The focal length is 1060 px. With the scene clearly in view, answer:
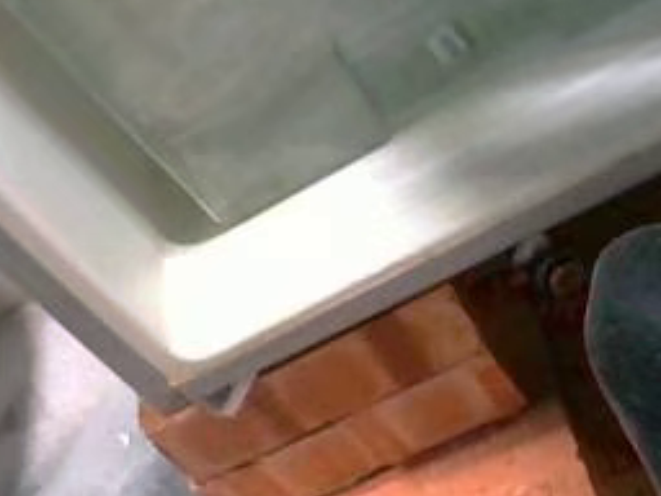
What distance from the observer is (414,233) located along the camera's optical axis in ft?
1.827

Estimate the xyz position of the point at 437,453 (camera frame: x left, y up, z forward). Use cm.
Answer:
(-6.6, -13.1, 67.9)

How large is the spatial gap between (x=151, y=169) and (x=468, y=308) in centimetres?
19.9

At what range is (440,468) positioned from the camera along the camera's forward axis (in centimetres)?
67.2

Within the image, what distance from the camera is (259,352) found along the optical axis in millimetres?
582

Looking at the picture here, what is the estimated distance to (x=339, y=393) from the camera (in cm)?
63.5

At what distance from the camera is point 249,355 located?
58.2cm

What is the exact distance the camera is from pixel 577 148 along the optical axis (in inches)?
21.15

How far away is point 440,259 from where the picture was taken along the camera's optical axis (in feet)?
1.816

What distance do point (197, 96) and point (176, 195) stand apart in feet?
0.224

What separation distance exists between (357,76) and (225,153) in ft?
0.282

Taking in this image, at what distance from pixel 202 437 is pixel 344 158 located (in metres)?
0.192

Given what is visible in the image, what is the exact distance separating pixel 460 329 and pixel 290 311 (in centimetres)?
10.6

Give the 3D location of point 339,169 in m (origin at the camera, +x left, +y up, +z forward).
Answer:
(-0.003, 0.045, 0.612)

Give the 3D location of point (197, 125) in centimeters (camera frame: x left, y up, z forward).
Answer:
(7.5, 6.7, 57.5)

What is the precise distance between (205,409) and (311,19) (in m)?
0.235

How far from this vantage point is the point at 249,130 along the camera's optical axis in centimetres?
58.4

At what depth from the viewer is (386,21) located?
0.558m
